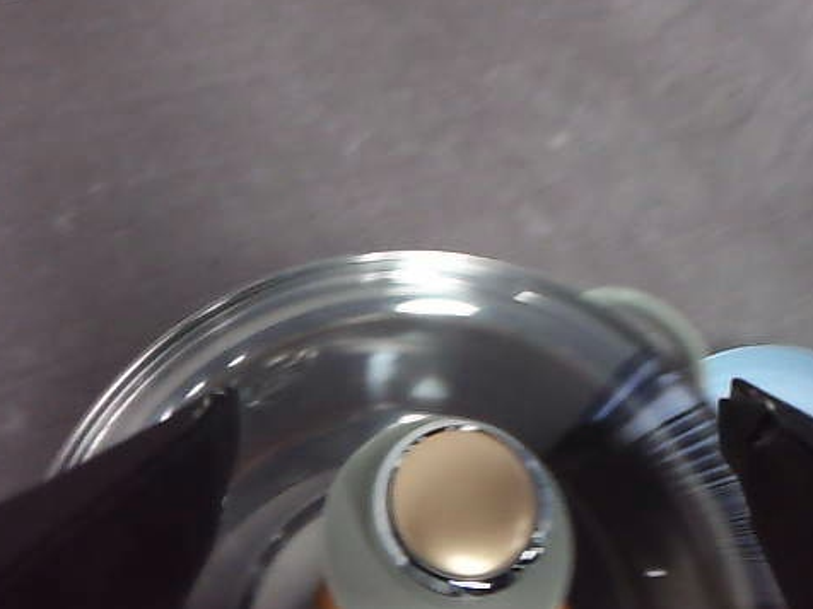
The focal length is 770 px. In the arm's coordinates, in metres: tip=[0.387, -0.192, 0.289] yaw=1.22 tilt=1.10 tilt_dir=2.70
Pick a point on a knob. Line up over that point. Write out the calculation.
Knob: at (450, 526)
Where the gripper would land: (424, 582)
Error right in the picture ≈ 0.006 m
Error up in the picture ≈ 0.014 m
Picture right, in the arm's axes = (cos(yaw), sin(yaw)) = (cos(1.22), sin(1.22)) = (0.344, 0.939)
Picture up, in the arm's axes = (-sin(yaw), cos(yaw)) = (-0.939, 0.344)
Move = error right · picture right + error up · picture up = 0.006 · (0.344, 0.939) + 0.014 · (-0.939, 0.344) = (-0.011, 0.010) m
Target = tip + move = (0.387, -0.192) + (-0.011, 0.010) = (0.376, -0.182) m
Distance to move = √((-0.011)² + 0.010²) = 0.015 m
Already lined up (within 0.02 m)? 0.015 < 0.02, so yes
